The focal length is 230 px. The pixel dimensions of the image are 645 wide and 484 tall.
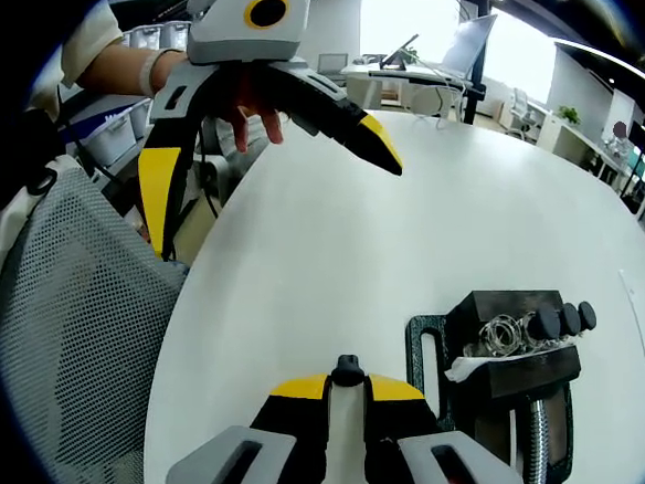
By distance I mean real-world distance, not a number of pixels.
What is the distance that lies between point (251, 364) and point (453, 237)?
19.8 centimetres

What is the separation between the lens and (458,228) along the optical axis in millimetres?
201

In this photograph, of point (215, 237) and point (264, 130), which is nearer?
point (215, 237)

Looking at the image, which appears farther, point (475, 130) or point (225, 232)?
point (475, 130)

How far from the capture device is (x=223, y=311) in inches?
6.34

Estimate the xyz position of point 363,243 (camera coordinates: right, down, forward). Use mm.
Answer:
(35, 1, 195)

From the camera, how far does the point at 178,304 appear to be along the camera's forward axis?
167 mm

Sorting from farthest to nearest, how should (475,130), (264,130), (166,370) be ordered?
(264,130), (475,130), (166,370)

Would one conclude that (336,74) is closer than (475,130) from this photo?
No

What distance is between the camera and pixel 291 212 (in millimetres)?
231

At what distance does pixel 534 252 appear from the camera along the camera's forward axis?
172mm

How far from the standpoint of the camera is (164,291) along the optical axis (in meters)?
0.178

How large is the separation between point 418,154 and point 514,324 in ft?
0.952

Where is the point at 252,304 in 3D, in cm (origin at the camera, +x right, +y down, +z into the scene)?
(-5.2, 4.5, 16.3)

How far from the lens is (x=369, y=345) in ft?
0.445

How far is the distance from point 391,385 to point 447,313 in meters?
0.082

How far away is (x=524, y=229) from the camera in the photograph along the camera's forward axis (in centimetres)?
19.6

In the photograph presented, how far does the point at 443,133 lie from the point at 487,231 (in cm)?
29.1

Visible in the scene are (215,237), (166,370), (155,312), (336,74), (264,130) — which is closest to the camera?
(166,370)

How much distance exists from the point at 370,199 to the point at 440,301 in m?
0.127

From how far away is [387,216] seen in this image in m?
0.218

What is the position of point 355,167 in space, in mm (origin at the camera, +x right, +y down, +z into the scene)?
(40, -96, 287)

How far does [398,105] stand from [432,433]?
4133 millimetres
